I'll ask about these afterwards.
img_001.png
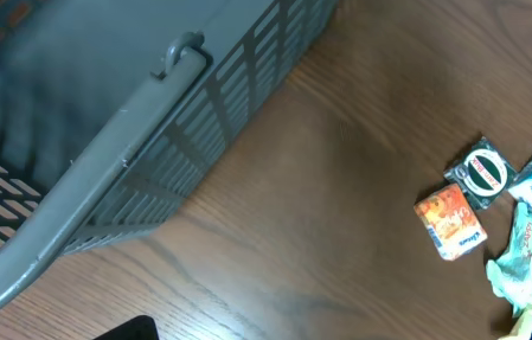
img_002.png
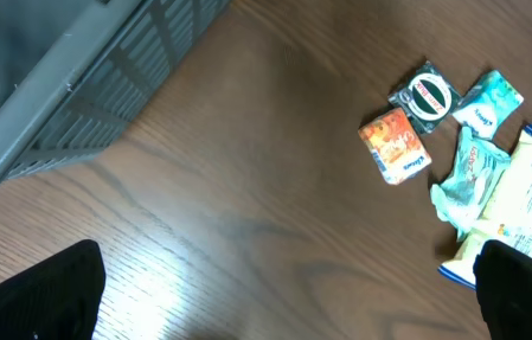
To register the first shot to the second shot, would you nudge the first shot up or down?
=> Up
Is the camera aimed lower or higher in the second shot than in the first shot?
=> Lower
